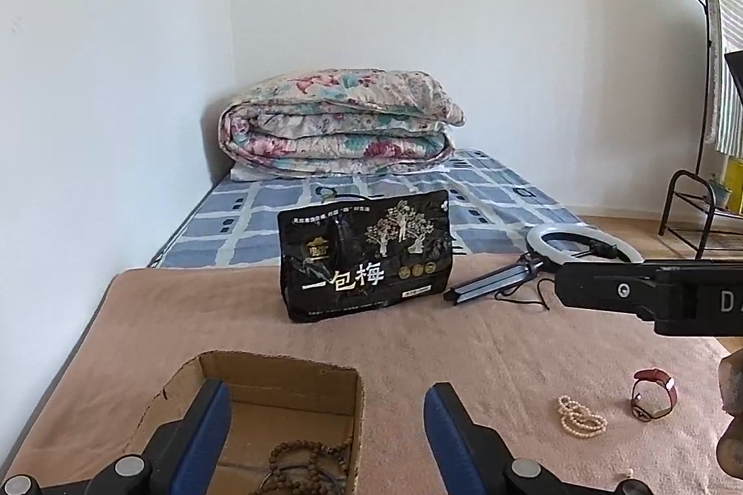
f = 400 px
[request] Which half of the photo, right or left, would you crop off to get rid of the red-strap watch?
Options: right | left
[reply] right
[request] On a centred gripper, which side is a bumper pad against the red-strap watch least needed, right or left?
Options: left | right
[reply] left
